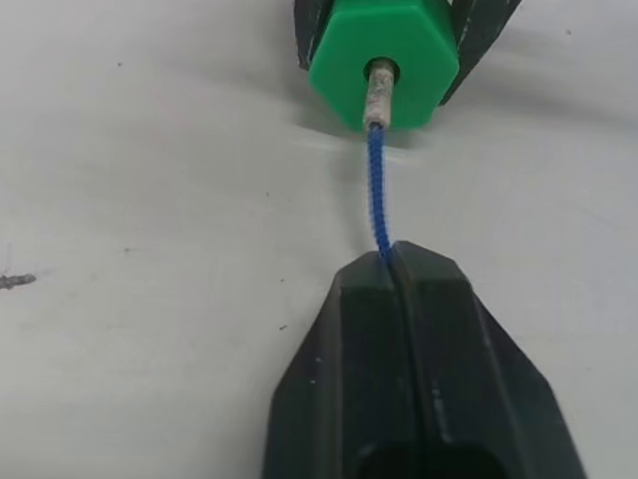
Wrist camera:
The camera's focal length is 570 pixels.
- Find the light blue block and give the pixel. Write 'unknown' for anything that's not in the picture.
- unknown
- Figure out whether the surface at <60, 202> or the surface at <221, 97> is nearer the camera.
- The surface at <60, 202>
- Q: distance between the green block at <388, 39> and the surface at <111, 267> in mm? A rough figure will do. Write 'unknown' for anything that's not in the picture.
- Approximately 64 mm
